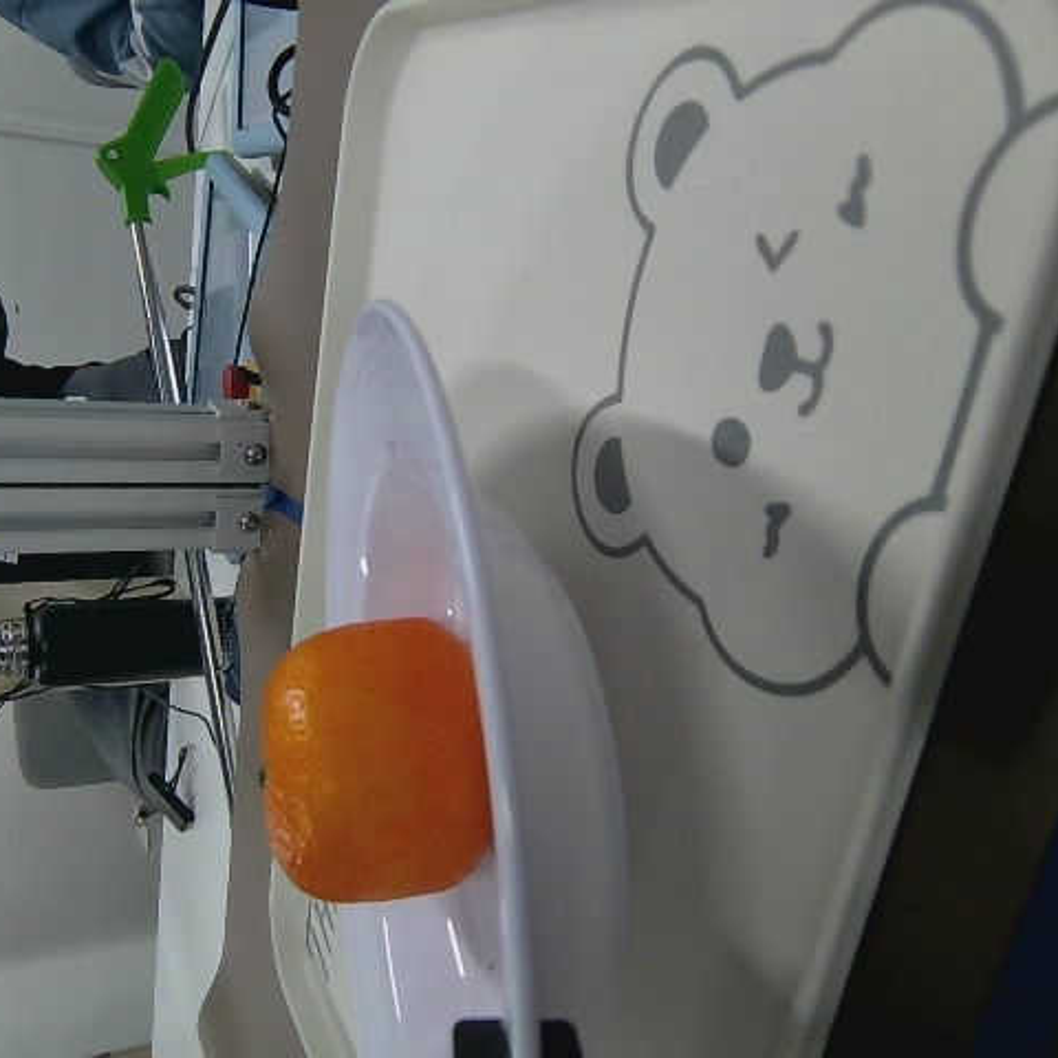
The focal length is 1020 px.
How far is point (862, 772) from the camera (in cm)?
16.2
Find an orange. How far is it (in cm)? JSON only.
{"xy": [375, 794], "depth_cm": 19.0}
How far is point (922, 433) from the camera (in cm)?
15.1
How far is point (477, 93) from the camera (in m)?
0.279
